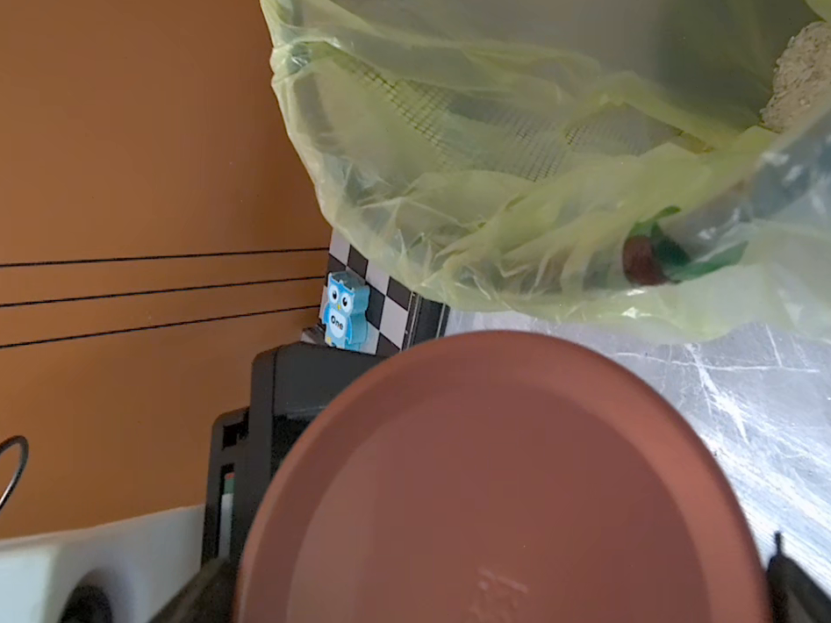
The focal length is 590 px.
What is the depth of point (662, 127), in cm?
32.9
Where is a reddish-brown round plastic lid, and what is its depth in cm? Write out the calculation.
Pixel: (502, 597)
Opposite edges: (241, 563), (759, 563)
Apparent size = 759 - 241 = 518 px
Physical size: about 7.1 cm
Depth = focal length * physical size / apparent size = 590 * 7.1 / 518 = 8.1 cm
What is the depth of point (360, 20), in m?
0.222
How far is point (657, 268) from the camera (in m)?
0.118
